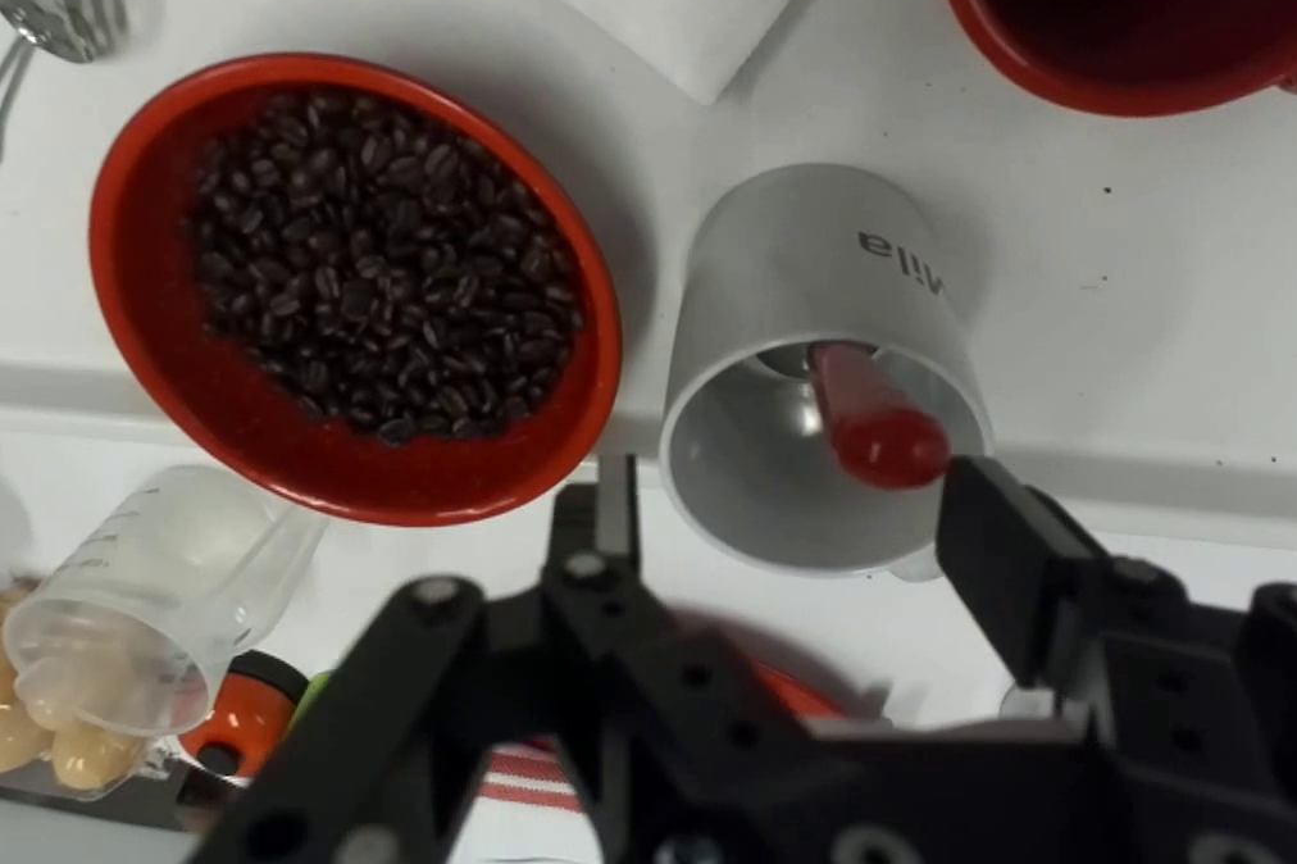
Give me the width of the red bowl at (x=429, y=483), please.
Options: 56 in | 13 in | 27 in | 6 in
6 in
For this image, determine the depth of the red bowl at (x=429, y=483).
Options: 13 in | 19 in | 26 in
13 in
